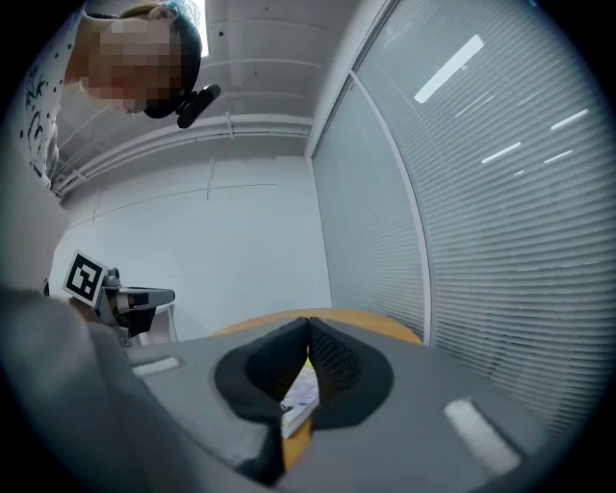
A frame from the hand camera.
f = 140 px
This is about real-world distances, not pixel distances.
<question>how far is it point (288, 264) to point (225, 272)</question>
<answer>About 0.74 m</answer>
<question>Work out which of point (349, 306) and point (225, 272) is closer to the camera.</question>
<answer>Point (349, 306)</answer>
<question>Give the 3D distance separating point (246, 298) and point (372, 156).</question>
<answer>About 1.74 m</answer>
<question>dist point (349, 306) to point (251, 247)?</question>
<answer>About 1.22 m</answer>
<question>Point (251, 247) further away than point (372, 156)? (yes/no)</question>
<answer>Yes</answer>
